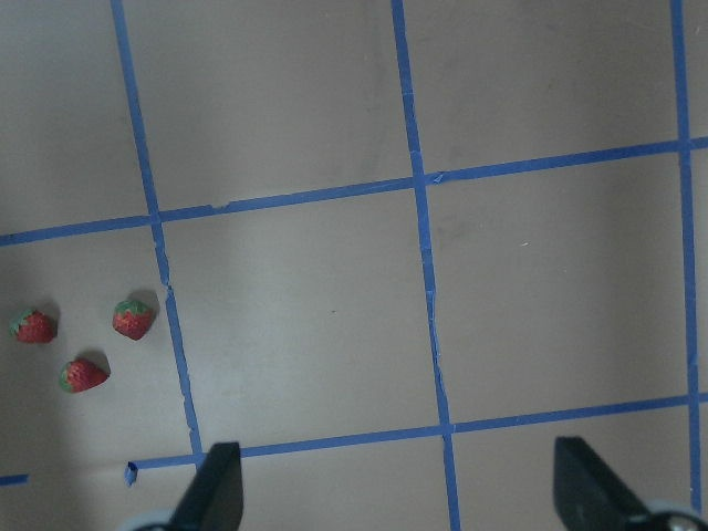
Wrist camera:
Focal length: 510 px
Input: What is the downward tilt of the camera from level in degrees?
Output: 82°
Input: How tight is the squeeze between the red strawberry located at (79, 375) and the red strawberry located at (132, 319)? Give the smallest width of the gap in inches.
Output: 1.9 inches
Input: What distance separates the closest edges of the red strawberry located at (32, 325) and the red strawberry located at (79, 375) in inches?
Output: 1.1 inches
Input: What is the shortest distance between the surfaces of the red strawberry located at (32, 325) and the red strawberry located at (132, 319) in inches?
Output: 2.7 inches
